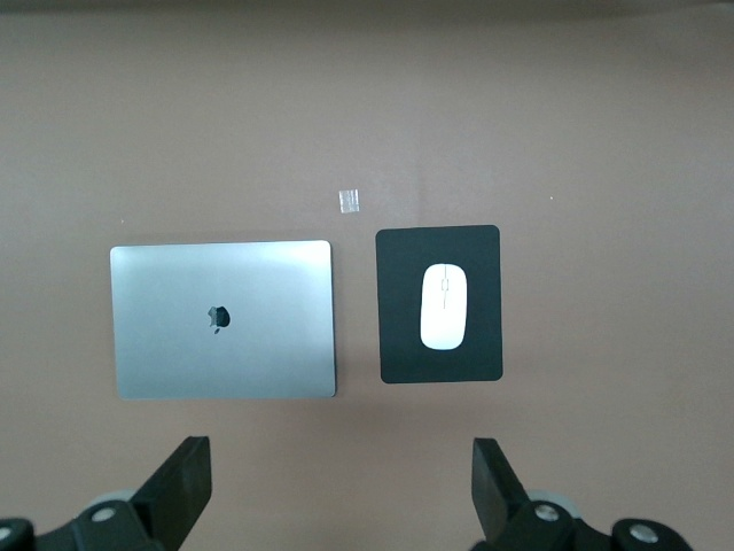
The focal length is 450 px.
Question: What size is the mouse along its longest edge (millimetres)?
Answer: 113 millimeters

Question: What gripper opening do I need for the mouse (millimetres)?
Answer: 59 millimeters

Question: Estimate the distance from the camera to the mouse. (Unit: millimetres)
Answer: 590 millimeters

